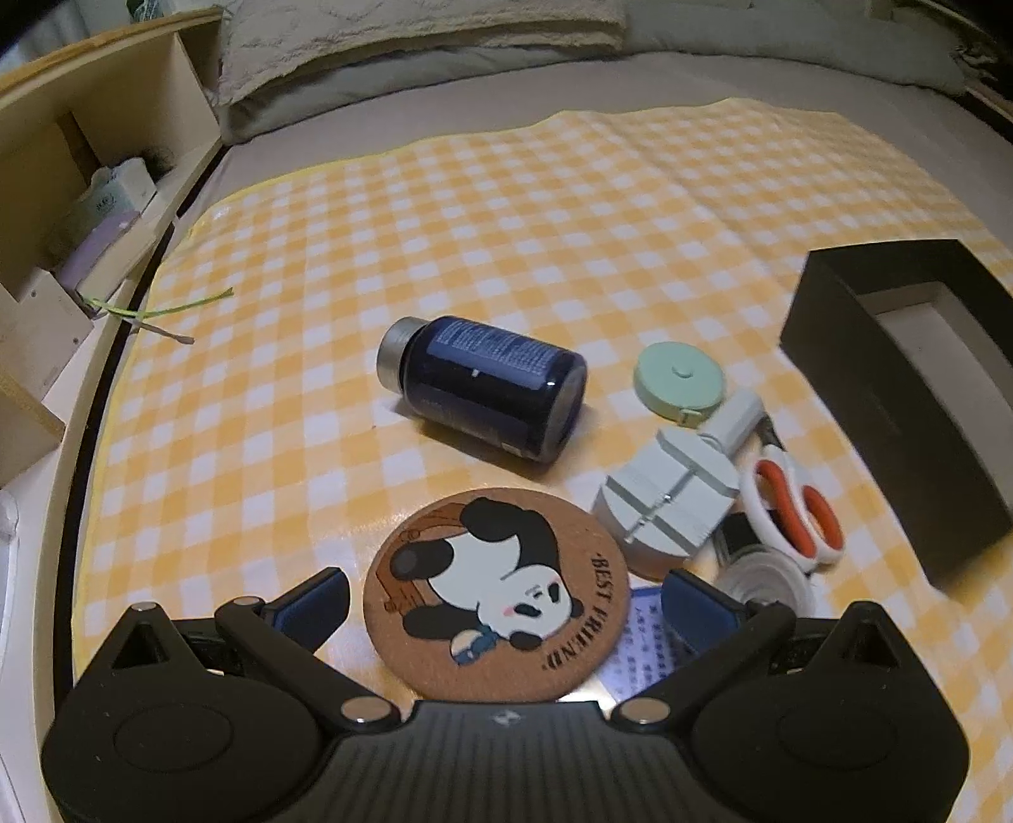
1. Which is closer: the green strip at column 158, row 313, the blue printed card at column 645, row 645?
The blue printed card.
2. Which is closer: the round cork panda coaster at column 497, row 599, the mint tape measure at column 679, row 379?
The round cork panda coaster.
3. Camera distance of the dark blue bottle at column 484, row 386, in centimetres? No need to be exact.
About 19 centimetres.
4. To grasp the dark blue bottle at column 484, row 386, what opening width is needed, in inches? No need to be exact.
About 2 inches.
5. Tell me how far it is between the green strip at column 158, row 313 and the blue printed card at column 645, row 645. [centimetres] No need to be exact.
About 44 centimetres.
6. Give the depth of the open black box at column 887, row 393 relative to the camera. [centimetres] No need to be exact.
About 17 centimetres.
